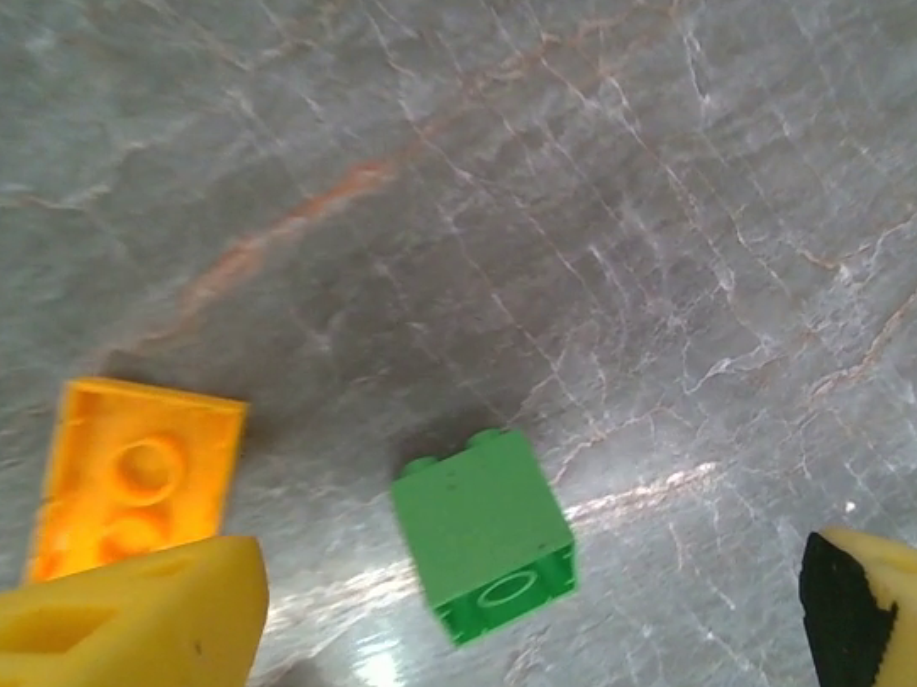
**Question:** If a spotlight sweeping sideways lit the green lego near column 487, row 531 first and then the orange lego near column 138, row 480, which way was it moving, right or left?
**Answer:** Left.

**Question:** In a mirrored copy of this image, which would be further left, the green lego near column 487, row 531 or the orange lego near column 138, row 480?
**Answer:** The green lego.

